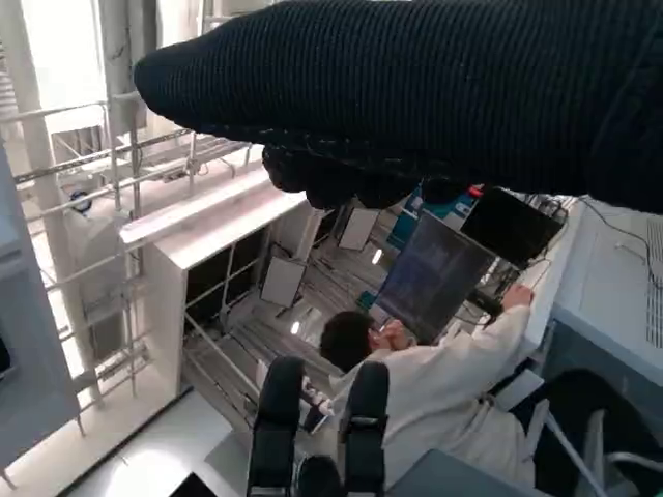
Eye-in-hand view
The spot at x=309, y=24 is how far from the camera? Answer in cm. 6.8 centimeters
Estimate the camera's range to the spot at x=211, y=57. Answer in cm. 7.6 centimeters
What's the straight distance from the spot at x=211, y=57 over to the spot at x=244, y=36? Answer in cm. 0.7 centimeters
